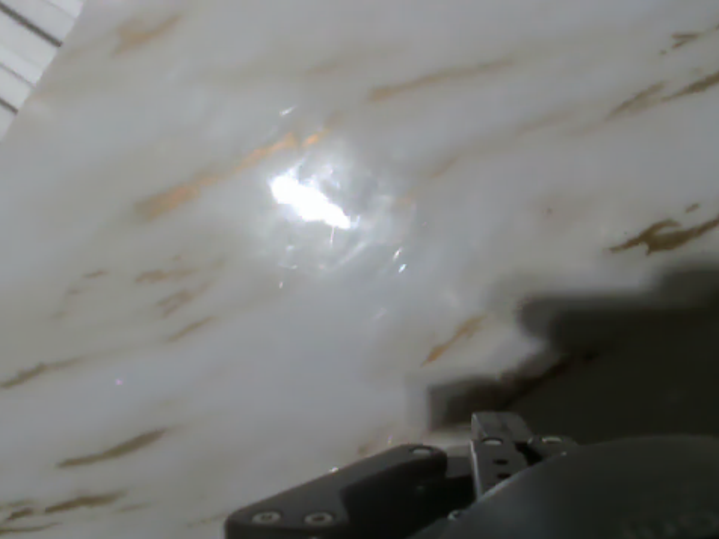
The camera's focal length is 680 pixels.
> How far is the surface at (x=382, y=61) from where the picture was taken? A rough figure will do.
about 40 centimetres
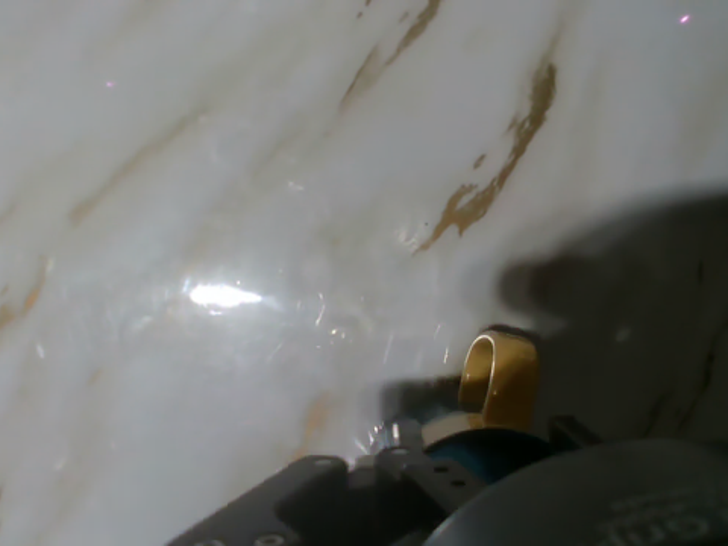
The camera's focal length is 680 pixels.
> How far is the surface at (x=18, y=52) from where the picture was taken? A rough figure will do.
about 33 centimetres
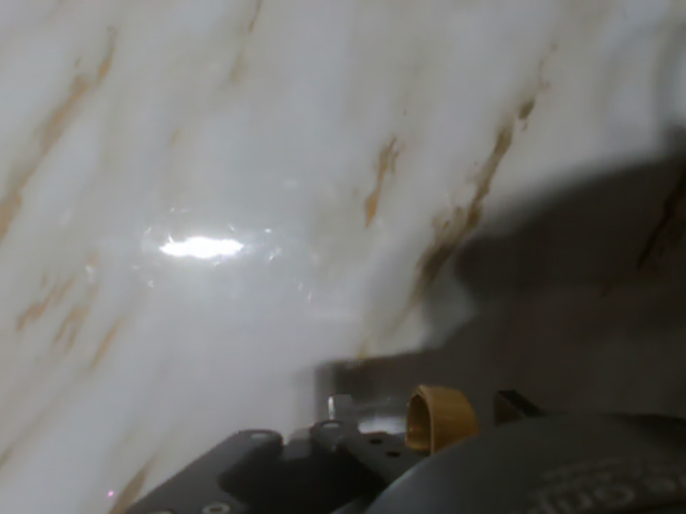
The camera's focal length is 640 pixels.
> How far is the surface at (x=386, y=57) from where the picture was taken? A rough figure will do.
about 32 centimetres
